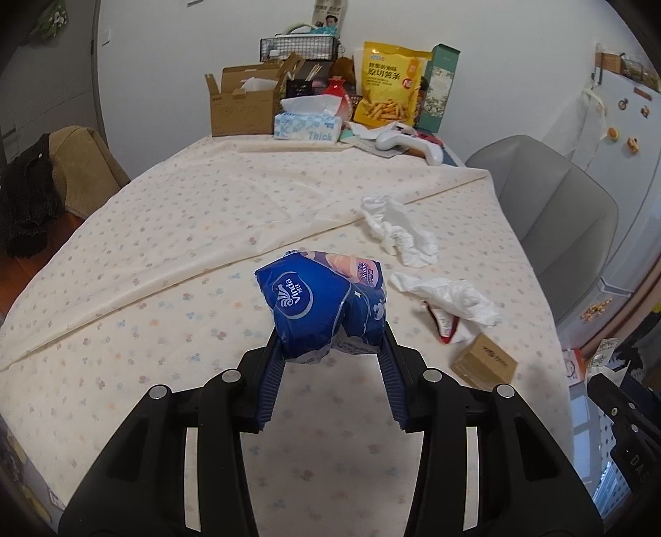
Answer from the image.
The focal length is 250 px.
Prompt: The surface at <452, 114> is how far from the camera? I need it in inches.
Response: 31.5 in.

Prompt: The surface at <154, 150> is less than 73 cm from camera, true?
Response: No.

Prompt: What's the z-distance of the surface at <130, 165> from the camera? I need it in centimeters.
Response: 113.8 cm.

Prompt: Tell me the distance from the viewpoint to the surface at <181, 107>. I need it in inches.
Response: 35.4 in.

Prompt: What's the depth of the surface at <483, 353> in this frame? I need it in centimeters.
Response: 15.9 cm.

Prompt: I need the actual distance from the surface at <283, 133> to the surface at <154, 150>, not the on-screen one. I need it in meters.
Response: 1.106 m.

